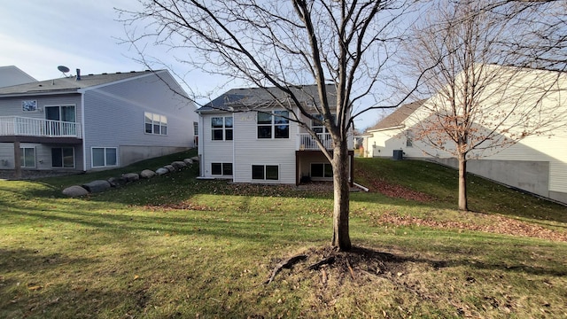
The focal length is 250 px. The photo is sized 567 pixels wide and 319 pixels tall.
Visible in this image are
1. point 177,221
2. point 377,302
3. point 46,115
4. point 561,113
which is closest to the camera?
point 377,302

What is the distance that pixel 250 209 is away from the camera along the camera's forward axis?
32.7ft

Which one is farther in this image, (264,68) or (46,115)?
(46,115)

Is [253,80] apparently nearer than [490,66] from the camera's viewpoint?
Yes

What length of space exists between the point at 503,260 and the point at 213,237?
5.52 metres

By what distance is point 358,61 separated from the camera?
4.14m

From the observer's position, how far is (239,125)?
14734 mm

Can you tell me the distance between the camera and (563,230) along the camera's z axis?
884 centimetres

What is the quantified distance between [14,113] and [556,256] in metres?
26.5

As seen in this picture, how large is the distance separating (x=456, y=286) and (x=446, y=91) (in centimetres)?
919

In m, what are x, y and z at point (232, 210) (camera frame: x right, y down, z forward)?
(-2.00, 2.00, 9.76)

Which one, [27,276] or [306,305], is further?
[27,276]

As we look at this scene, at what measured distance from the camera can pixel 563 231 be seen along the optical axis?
8.69 metres

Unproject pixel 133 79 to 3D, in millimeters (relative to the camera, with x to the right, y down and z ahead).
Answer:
(-11721, -6258, 19438)

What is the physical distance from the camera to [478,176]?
58.2ft

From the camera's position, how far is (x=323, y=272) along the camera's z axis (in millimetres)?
3703

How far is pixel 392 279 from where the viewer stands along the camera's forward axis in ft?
11.4

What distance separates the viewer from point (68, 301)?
10.4 feet

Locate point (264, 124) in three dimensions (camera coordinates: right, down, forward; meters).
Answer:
(-1.12, -2.05, 14.59)

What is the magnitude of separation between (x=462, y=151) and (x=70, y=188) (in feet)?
56.1

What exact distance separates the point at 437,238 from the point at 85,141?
759 inches

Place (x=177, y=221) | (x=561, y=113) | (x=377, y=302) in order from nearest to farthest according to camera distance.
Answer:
1. (x=377, y=302)
2. (x=177, y=221)
3. (x=561, y=113)

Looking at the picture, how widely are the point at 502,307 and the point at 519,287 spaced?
674mm
